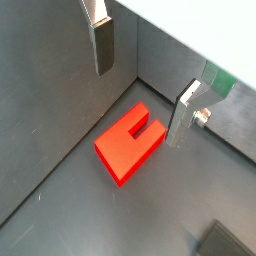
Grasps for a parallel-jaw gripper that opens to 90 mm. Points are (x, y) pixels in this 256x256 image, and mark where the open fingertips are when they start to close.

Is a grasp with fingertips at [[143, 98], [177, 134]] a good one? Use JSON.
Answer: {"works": false, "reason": "misses"}

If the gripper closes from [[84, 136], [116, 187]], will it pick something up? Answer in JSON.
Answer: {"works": false, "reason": "finger_hits_object"}

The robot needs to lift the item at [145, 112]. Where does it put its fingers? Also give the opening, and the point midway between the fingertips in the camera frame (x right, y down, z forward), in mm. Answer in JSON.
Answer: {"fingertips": [[109, 126], [143, 175]], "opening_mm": 87, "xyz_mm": [1, 25, 258]}

